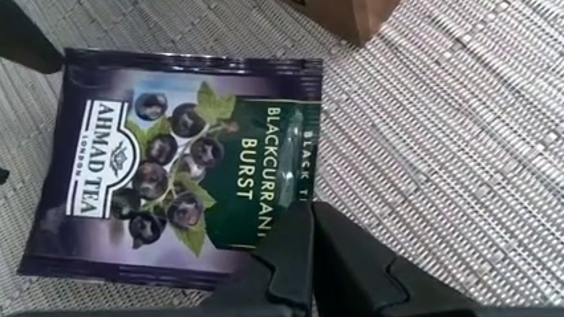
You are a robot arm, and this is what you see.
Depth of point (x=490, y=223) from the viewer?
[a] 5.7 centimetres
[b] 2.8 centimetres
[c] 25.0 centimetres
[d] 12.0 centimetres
d
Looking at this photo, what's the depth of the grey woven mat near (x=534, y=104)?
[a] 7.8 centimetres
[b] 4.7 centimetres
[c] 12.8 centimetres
c
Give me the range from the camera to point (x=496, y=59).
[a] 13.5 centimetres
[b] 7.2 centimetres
a
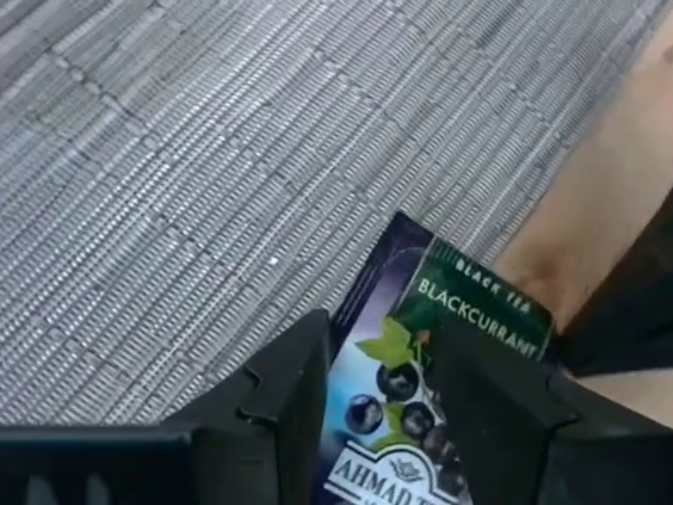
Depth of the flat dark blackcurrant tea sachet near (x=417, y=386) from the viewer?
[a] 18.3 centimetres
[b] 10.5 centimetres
b
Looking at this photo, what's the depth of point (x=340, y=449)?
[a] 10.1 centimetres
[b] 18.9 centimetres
a
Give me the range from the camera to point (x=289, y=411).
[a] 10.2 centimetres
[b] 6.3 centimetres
b
